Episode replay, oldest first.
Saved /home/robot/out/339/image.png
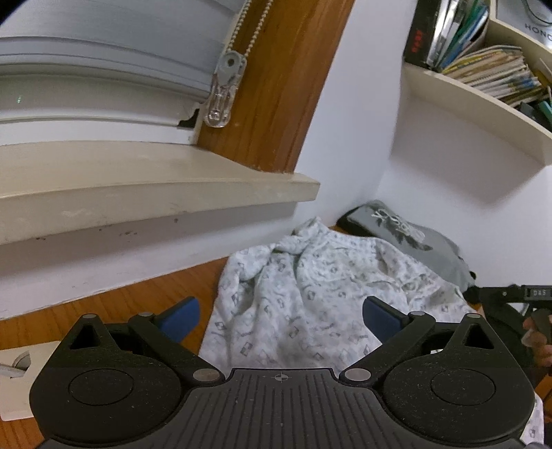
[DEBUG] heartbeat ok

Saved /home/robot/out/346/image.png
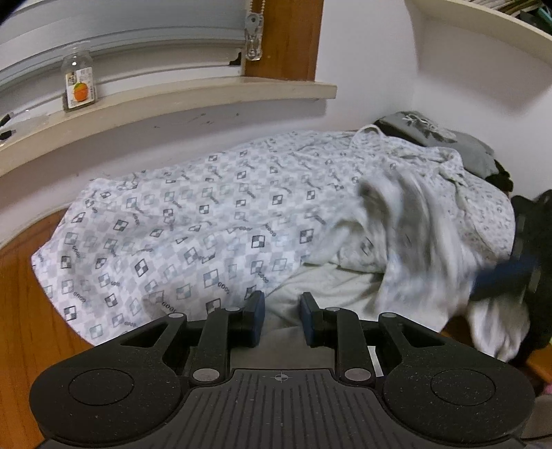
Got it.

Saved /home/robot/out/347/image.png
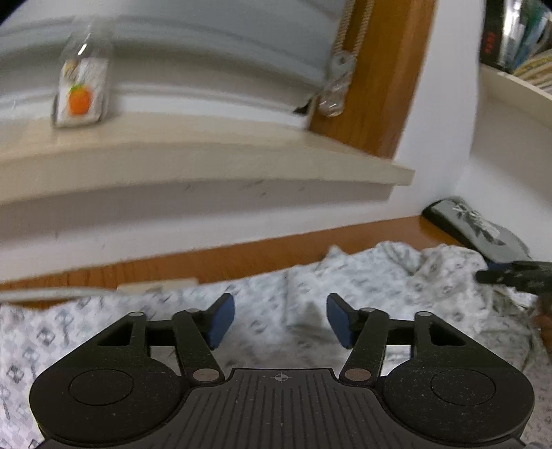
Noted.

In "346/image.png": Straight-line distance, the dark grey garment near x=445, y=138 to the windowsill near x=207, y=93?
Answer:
58.6 cm
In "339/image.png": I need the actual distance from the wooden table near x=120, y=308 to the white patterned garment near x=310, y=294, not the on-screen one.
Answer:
18.5 cm
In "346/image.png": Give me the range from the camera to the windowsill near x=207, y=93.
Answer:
26.9 cm
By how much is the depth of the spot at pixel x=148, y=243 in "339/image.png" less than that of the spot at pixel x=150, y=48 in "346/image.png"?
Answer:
5.4 cm
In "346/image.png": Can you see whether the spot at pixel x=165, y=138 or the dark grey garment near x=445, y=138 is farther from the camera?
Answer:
the dark grey garment near x=445, y=138
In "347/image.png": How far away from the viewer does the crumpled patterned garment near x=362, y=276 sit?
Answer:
24.8 cm
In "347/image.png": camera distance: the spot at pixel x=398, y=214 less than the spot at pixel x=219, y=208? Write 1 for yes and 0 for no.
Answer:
0
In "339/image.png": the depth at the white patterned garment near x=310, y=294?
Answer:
26.3 cm
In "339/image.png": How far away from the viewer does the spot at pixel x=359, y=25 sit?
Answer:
28.6 cm
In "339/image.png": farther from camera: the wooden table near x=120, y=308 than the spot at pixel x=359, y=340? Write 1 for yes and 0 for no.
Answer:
0
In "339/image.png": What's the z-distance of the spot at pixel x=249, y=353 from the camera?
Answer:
15.7 cm
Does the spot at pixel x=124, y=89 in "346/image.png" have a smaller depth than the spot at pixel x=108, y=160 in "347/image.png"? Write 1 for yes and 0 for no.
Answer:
0
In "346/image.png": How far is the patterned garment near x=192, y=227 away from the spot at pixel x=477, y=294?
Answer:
22.5 cm
